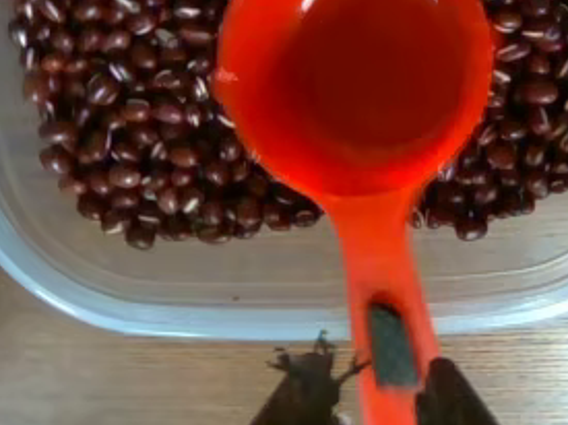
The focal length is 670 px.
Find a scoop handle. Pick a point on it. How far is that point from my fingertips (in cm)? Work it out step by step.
Where the fingertips would meet: pixel (381, 390), depth: about 9.5 cm
Scoop handle: pixel (376, 260), depth: about 14.3 cm
Forward = object depth - fingertip depth = 14.3 - 9.5 = 4.8 cm
Right of the fingertips: about -0.1 cm
Down from the fingertips: about -1.0 cm
Distance = sqrt(forward^2 + right^2 + down^2) = sqrt(4.8^2 + (-0.1)^2 + (-1.0)^2) = 4.9 cm
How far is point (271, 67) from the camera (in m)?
0.150
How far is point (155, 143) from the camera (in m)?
0.160
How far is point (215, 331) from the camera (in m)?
0.155
